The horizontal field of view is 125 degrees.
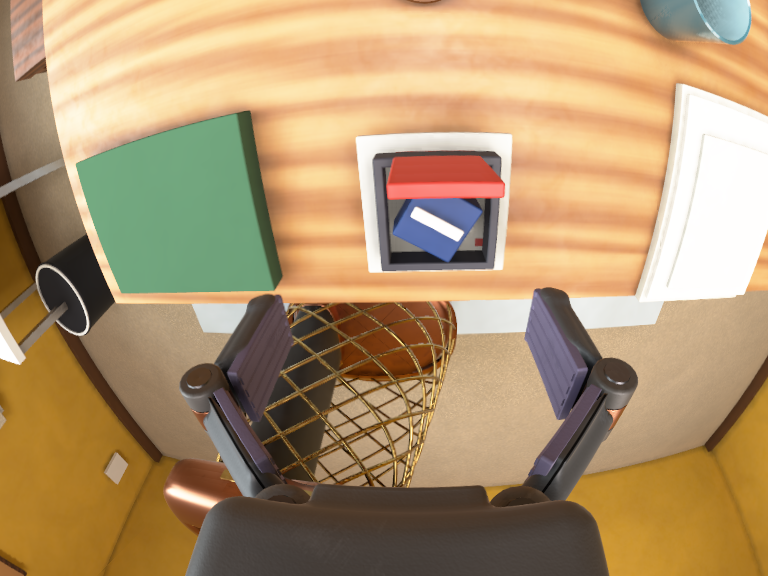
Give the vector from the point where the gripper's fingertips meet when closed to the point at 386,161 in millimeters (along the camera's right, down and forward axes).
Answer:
(-7, -107, 121)

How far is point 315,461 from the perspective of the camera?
2.746ft

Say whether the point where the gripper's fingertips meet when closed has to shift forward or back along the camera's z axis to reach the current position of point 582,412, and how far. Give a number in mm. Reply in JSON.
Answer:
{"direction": "back", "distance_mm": 60}

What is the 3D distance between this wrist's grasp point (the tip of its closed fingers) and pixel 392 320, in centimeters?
101.5

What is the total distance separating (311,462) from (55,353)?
2071mm

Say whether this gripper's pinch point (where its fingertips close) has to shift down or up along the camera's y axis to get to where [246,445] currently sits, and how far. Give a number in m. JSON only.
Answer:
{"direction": "down", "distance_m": 0.027}

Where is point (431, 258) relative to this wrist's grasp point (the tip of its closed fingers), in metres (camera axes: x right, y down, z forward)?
(0.033, -0.037, 0.172)

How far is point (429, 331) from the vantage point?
3.805ft

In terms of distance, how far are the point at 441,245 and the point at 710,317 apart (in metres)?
1.947

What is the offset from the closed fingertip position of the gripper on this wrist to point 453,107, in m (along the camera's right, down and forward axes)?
(0.057, -0.183, 0.166)

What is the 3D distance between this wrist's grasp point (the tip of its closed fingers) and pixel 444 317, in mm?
1019

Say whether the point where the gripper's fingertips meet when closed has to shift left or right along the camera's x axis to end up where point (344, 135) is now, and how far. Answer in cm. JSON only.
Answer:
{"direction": "left", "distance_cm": 4.8}

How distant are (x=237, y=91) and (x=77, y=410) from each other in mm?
2591

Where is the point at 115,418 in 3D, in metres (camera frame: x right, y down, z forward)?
(-2.054, 0.998, 2.027)

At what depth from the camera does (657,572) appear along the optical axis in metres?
1.280

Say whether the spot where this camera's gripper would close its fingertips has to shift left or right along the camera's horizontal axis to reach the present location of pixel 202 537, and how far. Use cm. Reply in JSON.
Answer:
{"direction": "left", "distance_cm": 4.0}

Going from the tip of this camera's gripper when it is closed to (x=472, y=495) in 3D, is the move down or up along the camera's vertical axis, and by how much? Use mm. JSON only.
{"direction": "down", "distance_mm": 26}

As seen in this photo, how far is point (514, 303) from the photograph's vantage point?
51.69 inches

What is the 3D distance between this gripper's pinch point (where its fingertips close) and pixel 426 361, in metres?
1.139

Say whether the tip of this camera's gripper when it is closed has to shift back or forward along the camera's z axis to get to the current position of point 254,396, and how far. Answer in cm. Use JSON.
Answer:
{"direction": "back", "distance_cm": 3.0}
